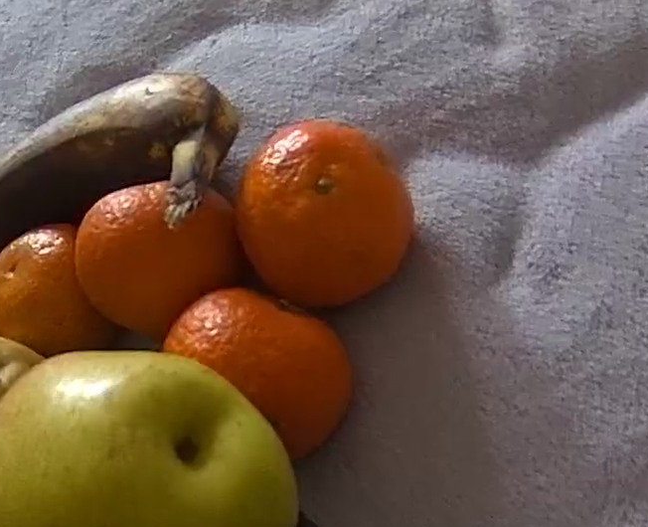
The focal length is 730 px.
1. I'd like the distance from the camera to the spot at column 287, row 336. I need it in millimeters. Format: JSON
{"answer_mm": 175}
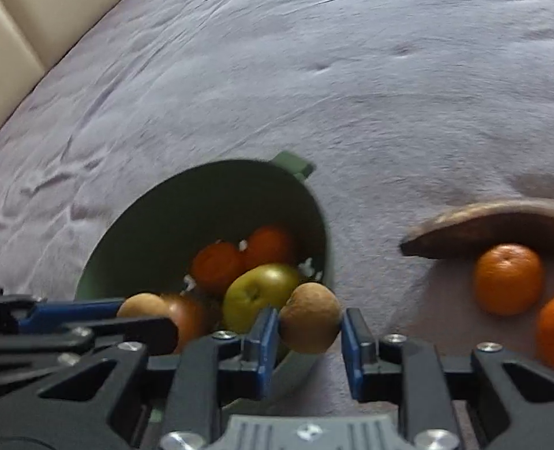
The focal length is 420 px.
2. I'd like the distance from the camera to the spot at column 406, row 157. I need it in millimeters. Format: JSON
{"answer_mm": 357}
